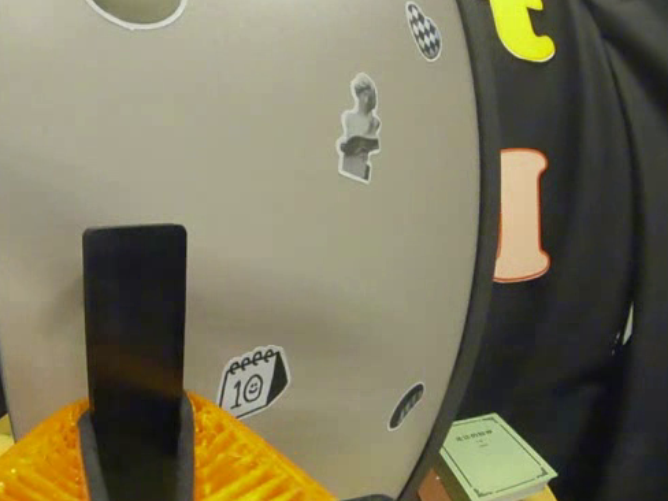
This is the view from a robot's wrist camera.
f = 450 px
Input: which one is more distant the door near (223, 162) or point (244, 463)
Output: Looking at the door near (223, 162) and point (244, 463), the one further back is the door near (223, 162).
Input: Depth to point (14, 19), please.
Output: Point (14, 19) appears at a camera distance of 9.6 cm.
Input: Camera-to-point (160, 485) range?
Output: The camera's distance to point (160, 485) comes out to 12.8 cm.
Input: Answer this for the image: point (106, 401) closer to the camera than point (252, 182)?
Output: Yes.
Input: Can you estimate how far point (252, 182) is from the door near (223, 162)?
Output: The segment joining the door near (223, 162) and point (252, 182) has a length of 1.8 cm.
Input: What distance separates point (341, 44) from the camera?
Output: The distance between the lens and point (341, 44) is 22.0 cm.
Input: Please tell me the depth of point (177, 431) as seen from the camera.
Output: The camera sees point (177, 431) at a depth of 13.0 cm.
